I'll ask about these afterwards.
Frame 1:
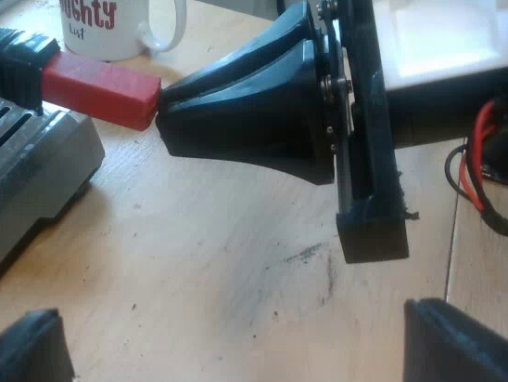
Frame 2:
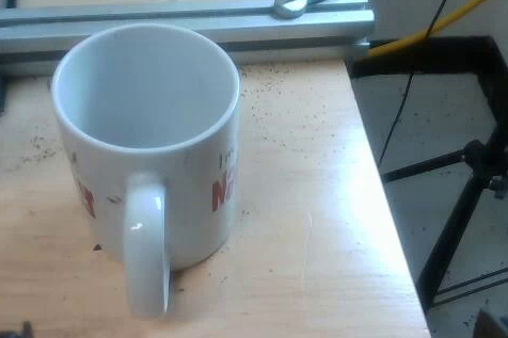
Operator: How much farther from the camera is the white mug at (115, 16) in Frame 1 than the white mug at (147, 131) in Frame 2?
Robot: 5.1 inches
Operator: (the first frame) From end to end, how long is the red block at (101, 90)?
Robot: 1.8 inches
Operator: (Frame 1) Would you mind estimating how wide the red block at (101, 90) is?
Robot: 0.9 inches
